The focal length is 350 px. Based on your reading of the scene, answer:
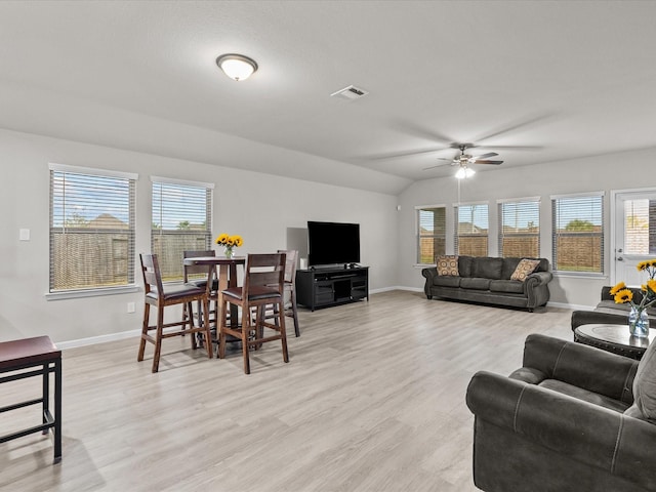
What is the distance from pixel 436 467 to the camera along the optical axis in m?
1.92

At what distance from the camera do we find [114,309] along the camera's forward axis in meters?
4.52

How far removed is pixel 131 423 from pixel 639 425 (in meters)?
2.72

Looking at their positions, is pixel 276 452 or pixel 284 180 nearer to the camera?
pixel 276 452

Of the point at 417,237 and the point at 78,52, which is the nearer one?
the point at 78,52

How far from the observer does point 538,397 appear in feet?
4.62

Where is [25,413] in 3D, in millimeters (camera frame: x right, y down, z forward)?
(-2165, 1198, 2537)

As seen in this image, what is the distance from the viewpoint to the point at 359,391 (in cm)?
290

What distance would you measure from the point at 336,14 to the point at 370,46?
46 cm

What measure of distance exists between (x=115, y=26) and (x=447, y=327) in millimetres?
4860

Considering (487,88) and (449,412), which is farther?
(487,88)

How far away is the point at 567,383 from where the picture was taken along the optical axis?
1951mm

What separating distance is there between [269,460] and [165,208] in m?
3.95

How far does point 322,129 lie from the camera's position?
467 cm

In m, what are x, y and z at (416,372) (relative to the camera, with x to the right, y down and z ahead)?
(0.83, 1.18, 3.31)

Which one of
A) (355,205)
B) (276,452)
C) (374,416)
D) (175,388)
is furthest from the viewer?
(355,205)

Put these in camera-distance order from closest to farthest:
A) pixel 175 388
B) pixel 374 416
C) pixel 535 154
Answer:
1. pixel 374 416
2. pixel 175 388
3. pixel 535 154

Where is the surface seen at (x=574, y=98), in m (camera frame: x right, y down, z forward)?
(2.52, -1.50, 3.62)

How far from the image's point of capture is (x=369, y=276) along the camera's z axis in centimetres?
817

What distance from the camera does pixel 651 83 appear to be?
3271 mm

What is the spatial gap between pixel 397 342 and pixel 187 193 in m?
3.60

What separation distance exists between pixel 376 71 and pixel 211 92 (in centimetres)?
160

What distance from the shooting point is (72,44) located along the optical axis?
2.55 m
